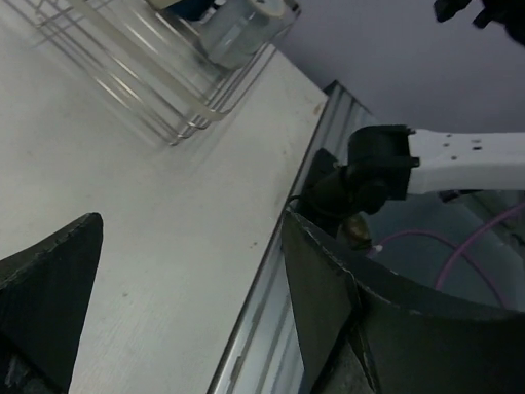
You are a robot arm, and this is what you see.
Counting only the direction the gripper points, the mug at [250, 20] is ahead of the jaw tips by 40.4 centimeters.
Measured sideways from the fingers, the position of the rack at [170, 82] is 2.9 centimeters to the left.
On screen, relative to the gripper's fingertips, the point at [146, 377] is lower.
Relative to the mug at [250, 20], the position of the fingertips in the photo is lower.
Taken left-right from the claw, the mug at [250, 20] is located 6.2 centimeters to the right.
